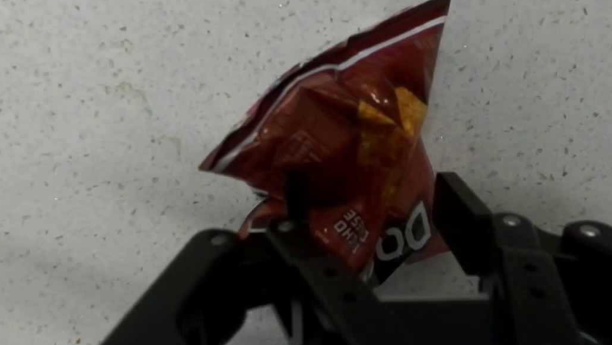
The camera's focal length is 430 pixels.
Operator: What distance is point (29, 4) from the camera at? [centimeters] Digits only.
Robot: 20.0
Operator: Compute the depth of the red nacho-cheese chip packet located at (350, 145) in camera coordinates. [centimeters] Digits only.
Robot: 14.8
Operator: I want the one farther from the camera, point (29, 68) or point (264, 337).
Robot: point (264, 337)
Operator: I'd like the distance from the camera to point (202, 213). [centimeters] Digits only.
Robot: 23.8
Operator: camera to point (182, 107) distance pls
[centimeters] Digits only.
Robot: 21.8
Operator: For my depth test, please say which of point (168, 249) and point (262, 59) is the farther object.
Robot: point (168, 249)
